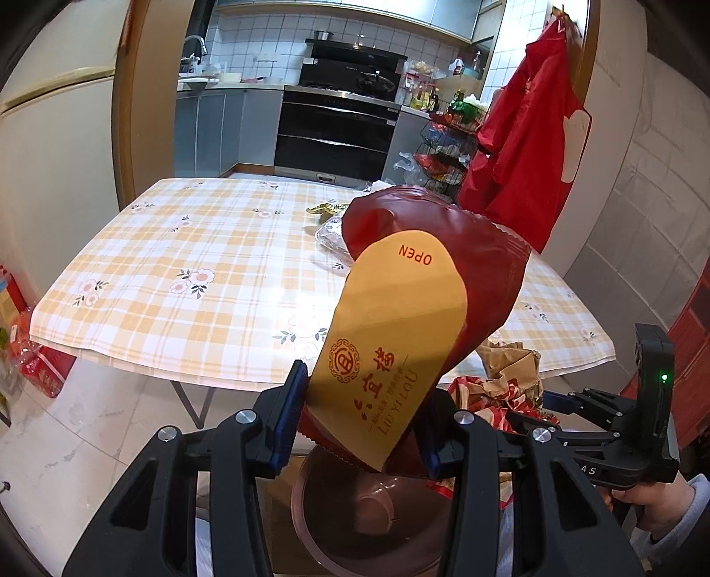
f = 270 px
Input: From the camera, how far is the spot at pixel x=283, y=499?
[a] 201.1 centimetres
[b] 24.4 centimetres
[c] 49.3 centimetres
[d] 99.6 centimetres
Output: [c]
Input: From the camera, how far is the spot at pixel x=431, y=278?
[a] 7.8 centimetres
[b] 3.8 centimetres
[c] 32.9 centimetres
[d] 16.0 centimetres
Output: [a]
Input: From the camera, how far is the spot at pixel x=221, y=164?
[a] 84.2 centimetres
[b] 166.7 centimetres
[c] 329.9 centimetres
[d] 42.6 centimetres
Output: [b]
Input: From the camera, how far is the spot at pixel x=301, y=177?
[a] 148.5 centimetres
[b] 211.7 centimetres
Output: [b]
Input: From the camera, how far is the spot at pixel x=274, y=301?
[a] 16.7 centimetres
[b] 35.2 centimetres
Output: [b]
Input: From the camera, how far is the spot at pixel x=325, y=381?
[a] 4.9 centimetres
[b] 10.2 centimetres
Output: [b]
